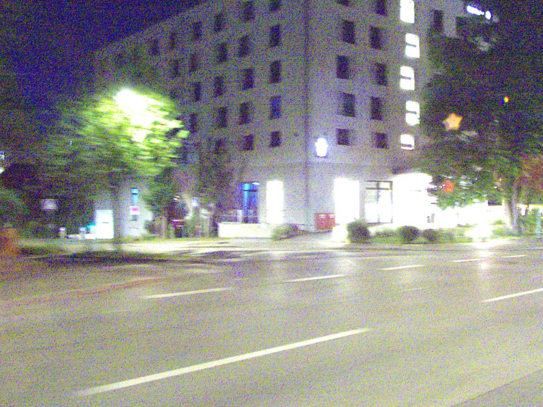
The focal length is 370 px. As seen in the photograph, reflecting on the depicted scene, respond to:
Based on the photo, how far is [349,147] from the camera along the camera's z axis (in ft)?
97.5

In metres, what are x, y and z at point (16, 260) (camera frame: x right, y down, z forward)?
(-7.23, 1.56, 10.79)

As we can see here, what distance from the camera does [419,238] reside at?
19.6 metres

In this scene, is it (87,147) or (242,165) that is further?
(242,165)

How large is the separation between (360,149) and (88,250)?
69.2 feet

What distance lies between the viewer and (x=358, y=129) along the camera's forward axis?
3009cm

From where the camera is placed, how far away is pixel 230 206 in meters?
33.2

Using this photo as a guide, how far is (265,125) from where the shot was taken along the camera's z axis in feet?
102

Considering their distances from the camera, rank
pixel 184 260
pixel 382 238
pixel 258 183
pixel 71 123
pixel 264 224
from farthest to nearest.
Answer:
1. pixel 258 183
2. pixel 264 224
3. pixel 382 238
4. pixel 71 123
5. pixel 184 260

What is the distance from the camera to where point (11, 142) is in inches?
358

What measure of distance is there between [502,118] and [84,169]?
1918cm

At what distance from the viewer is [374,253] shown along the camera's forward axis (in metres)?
13.2

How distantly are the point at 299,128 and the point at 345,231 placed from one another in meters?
10.8

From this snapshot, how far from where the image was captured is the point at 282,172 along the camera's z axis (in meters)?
30.0

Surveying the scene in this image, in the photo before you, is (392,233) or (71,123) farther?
(392,233)

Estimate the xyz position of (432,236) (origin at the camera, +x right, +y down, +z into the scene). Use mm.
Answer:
(8279, 1612, 19035)

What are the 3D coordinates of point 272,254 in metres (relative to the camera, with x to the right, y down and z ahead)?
(0.04, 1.79, 13.70)

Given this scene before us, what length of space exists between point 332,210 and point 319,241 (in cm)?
783

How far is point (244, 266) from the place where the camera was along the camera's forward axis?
10.5 m

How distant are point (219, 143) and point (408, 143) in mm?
16416

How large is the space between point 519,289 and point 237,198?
2771cm

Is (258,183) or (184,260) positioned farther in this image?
(258,183)

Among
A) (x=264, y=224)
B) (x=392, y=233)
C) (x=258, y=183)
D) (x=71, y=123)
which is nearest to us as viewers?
(x=71, y=123)
